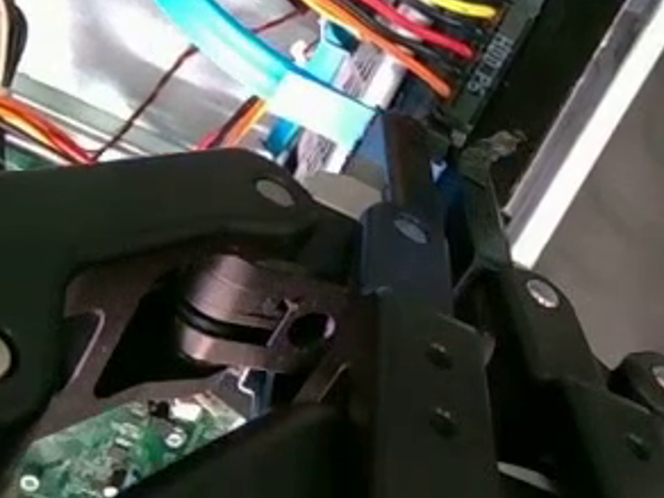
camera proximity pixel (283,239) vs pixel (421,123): Pixel (283,239).
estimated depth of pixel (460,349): 96 millimeters.
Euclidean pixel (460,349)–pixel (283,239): 27 millimeters.
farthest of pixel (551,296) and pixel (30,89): Pixel (30,89).
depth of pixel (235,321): 111 millimeters.
